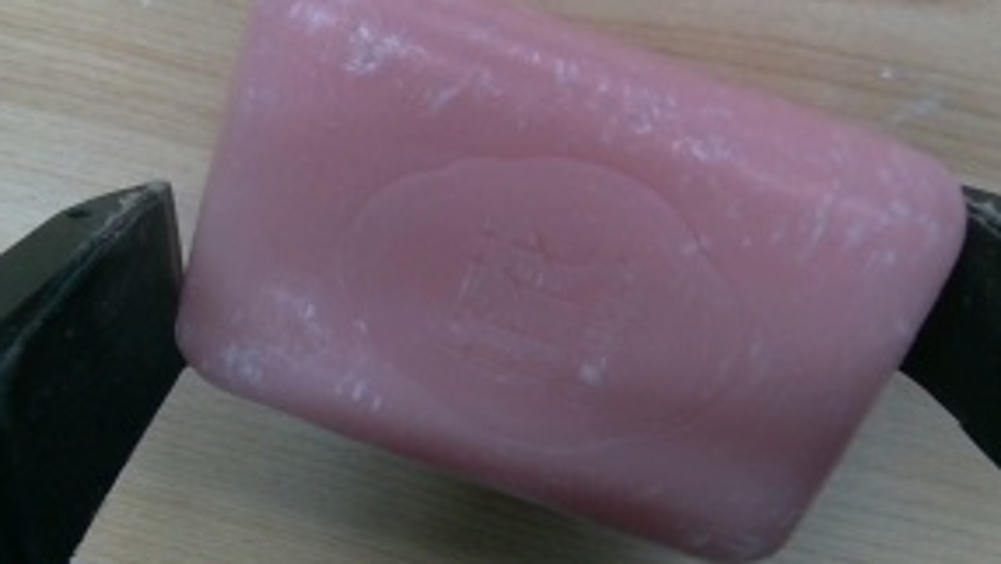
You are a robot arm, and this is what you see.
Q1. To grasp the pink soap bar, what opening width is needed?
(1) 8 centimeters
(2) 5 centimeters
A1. 2

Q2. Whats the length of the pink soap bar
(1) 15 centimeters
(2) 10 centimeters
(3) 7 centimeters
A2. 3

